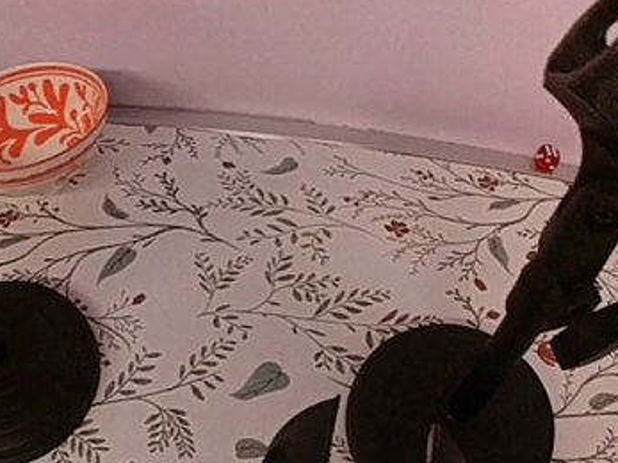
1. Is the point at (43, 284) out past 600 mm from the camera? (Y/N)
N.
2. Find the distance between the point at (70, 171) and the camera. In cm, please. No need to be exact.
35 cm.
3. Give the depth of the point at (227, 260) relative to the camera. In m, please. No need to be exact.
0.37 m.
